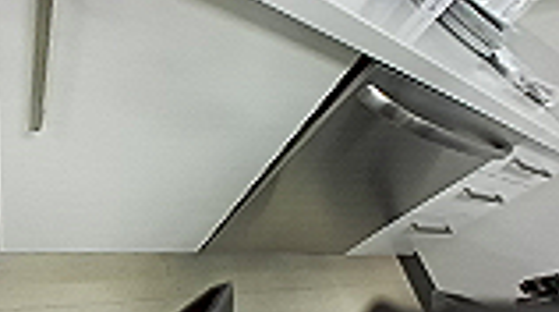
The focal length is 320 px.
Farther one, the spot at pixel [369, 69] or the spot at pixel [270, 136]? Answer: spot at pixel [270, 136]
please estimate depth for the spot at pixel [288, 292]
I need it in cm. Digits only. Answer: 114.4
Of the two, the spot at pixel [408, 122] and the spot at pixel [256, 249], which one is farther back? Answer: spot at pixel [256, 249]
